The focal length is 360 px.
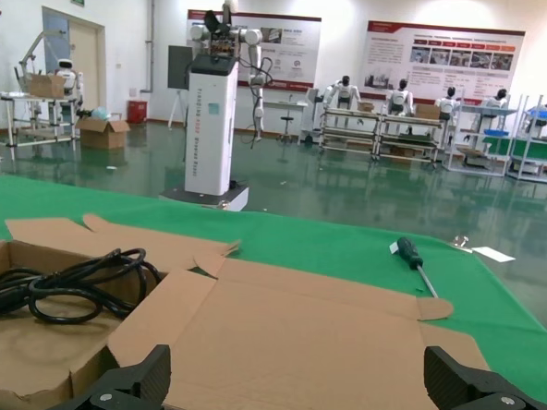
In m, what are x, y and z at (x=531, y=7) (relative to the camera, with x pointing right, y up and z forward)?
(4.006, 3.062, 5.590)

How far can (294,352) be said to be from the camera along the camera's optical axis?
36.3 centimetres

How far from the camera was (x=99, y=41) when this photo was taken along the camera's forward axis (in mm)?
5880

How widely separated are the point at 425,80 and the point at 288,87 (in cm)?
230.6

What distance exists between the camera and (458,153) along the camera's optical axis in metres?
5.709

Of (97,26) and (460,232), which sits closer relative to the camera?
(460,232)

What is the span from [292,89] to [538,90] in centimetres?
395.4

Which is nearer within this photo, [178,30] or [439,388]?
[439,388]

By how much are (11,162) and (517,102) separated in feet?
23.488

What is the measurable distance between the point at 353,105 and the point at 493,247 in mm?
3613

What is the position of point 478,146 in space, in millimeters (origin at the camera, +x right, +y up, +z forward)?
(3147, 903, 5552)

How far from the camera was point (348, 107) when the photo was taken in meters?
5.946

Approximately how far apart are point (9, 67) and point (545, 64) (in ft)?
25.820

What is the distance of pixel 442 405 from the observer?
13.8cm

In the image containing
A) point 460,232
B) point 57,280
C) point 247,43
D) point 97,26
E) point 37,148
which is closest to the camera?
point 57,280

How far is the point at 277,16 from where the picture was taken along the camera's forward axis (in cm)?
611.2

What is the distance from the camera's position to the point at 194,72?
238.7cm

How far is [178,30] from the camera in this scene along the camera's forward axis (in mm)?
6448

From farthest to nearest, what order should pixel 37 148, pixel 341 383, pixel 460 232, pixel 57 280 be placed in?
pixel 37 148 > pixel 460 232 > pixel 57 280 > pixel 341 383

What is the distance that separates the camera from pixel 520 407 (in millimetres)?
106

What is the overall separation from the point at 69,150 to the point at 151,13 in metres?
3.360

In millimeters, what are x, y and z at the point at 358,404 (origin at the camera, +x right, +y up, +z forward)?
(72, -171, 307)

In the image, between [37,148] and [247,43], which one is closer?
[247,43]
